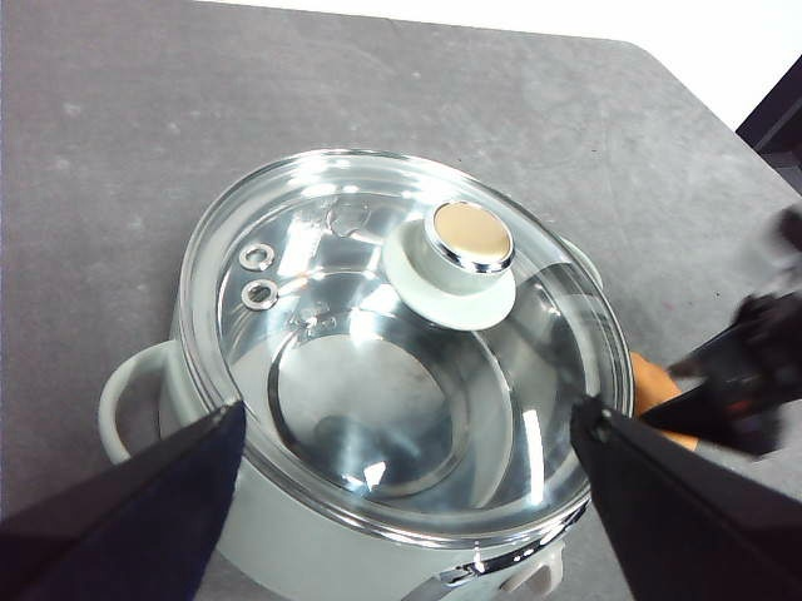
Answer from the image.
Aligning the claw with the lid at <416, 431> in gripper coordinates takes 0.4 centimeters to the right and 15.0 centimeters down.
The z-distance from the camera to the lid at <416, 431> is 39.3 centimeters.
